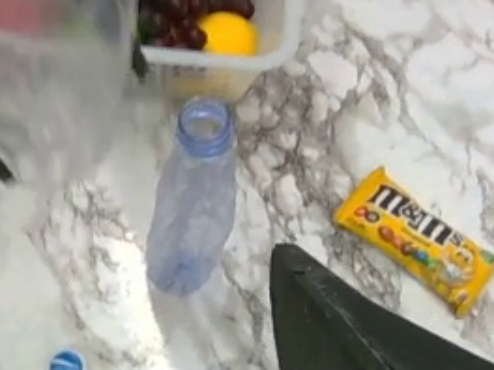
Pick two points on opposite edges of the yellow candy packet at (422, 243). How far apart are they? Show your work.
Real size ~ 12.3 cm
Opposite edges: (354, 191), (482, 289)
Apparent size = sqrt((482 - 354)**2 + (289 - 191)**2) = 161 px
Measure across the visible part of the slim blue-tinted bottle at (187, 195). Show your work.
Real size ~ 5.2 cm
Opposite edges: (157, 190), (234, 204)
Apparent size = sqrt((234 - 157)**2 + (204 - 190)**2) = 78 px
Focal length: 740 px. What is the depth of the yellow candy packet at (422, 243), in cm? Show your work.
Distance = focal length * real size / apparent size = 740 * 12.3 / 161 = 56.5 cm
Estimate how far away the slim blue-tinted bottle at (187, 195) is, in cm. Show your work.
Distance = focal length * real size / apparent size = 740 * 5.2 / 78 = 49.3 cm
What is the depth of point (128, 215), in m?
0.619
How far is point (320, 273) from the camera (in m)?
0.124
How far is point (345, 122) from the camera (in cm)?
67.0
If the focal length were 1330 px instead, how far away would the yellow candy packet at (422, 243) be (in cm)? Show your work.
Distance = focal length * real size / apparent size = 1330 * 12.3 / 161 = 101.6 cm
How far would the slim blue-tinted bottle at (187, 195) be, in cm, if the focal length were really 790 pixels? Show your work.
Distance = focal length * real size / apparent size = 790 * 5.2 / 78 = 52.7 cm
